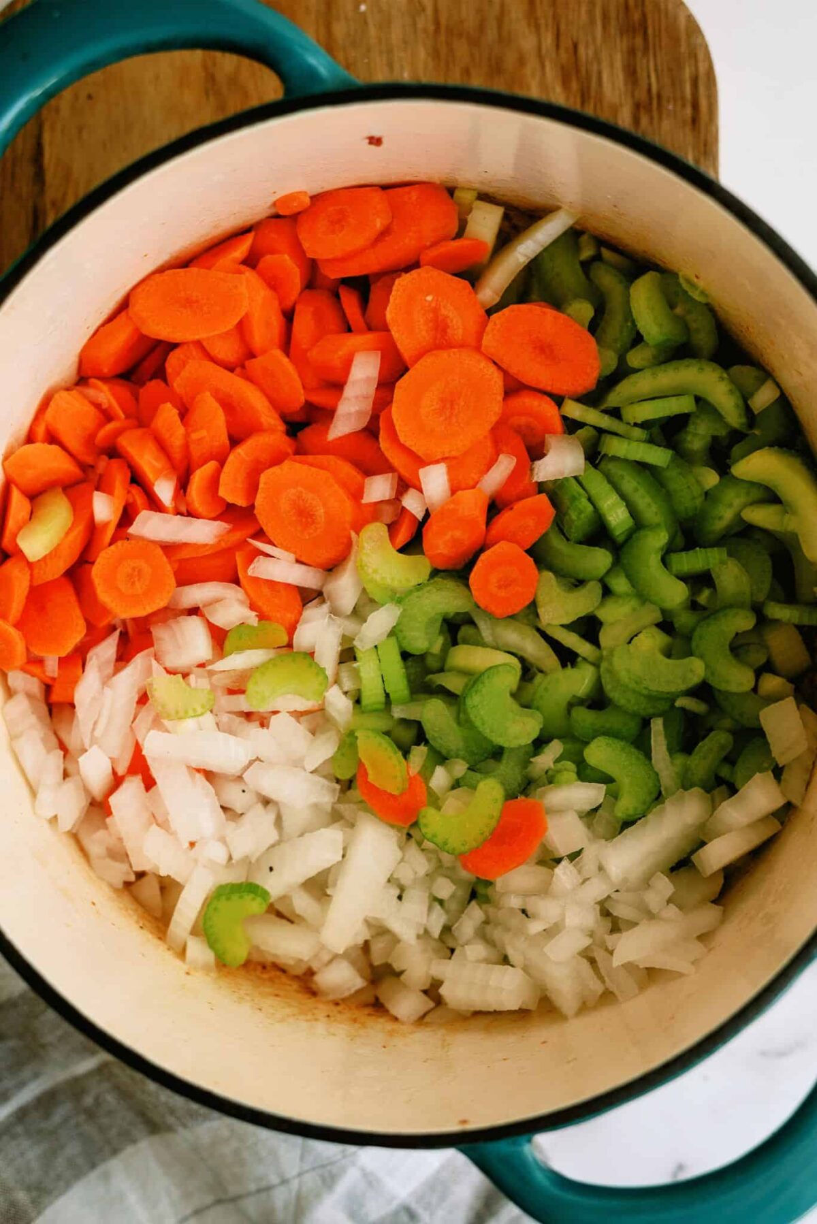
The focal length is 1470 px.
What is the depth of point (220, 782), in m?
0.42
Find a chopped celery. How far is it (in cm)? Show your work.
Position in the image: (231, 920)
Endpoints: (222, 963), (243, 884)
Size in the image = sqrt((243 - 222)^2 + (963 - 884)^2) = 82 px
True size: about 2.2 cm
Depth = focal length * true size / size in the image = 1470 * 2.2 / 82 = 39.4 cm
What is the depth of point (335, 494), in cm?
41.6
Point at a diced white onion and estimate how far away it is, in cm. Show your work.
Position in the image: (519, 254)
Endpoints: (476, 295), (566, 208)
Size in the image = sqrt((566 - 476)^2 + (295 - 208)^2) = 125 px
True size: about 3.5 cm
Depth = focal length * true size / size in the image = 1470 * 3.5 / 125 = 41.2 cm
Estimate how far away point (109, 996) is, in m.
0.38
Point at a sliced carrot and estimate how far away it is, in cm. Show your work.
Position in the image: (542, 349)
Endpoints: (489, 320), (598, 376)
Size in the image = sqrt((598 - 489)^2 + (376 - 320)^2) = 123 px
True size: about 3.4 cm
Depth = focal length * true size / size in the image = 1470 * 3.4 / 123 = 40.6 cm
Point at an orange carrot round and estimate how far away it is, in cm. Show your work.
Position in the image: (403, 231)
Endpoints: (327, 276), (450, 196)
Size in the image = sqrt((450 - 327)^2 + (276 - 196)^2) = 147 px
True size: about 4.1 cm
Depth = focal length * true size / size in the image = 1470 * 4.1 / 147 = 41.0 cm
